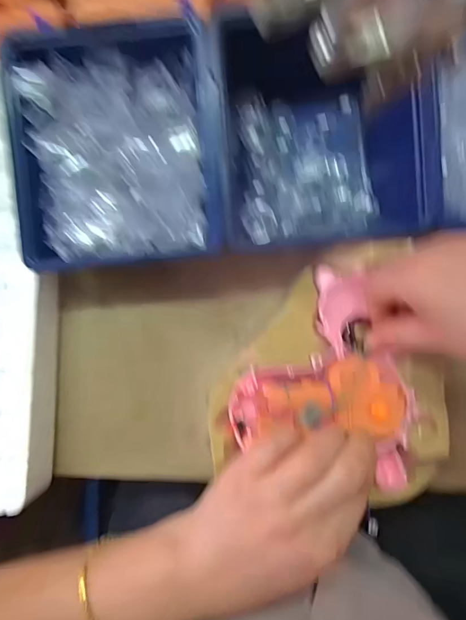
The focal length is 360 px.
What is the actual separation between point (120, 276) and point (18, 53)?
0.551 feet

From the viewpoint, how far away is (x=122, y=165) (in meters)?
0.257

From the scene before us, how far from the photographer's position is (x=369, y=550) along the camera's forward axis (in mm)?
320

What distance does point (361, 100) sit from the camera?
0.977 feet

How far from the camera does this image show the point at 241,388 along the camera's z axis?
0.825ft

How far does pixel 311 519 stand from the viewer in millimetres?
179

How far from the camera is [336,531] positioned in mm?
185

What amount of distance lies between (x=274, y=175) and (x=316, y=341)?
0.465 feet

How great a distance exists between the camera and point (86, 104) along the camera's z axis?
25.5cm

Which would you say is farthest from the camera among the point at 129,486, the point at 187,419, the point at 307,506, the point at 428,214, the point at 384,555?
the point at 129,486

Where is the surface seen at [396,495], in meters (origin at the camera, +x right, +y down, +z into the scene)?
(0.112, 0.127, 0.251)

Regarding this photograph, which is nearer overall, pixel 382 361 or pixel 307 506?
pixel 307 506

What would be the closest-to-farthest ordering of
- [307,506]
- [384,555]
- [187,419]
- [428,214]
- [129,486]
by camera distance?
[307,506]
[428,214]
[187,419]
[384,555]
[129,486]

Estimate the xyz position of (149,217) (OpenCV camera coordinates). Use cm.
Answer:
(-6.2, -7.0, 26.6)

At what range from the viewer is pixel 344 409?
230 mm

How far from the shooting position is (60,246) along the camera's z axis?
0.253 meters

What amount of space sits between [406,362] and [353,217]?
124 millimetres

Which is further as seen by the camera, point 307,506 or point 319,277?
point 319,277

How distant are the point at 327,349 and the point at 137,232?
161mm

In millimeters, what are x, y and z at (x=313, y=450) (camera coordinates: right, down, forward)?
(41, 72, 185)

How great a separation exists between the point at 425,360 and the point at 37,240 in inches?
11.19

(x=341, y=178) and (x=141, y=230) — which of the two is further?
(x=341, y=178)

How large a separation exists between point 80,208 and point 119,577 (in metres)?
0.234
